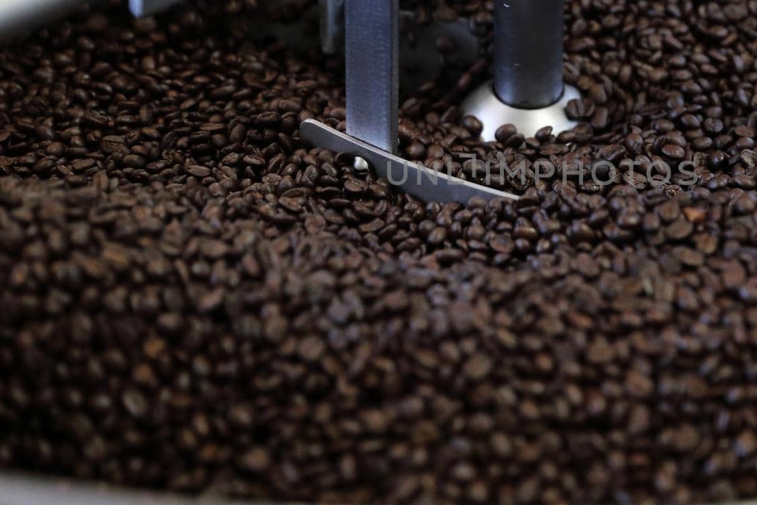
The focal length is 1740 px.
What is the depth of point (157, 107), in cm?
90.5
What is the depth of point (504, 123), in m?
0.922
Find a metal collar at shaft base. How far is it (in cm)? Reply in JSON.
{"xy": [517, 115], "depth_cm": 92.6}
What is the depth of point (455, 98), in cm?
95.4
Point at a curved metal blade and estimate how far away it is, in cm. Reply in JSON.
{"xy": [399, 167], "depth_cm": 85.8}
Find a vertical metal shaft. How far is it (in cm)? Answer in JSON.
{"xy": [372, 22], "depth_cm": 83.9}
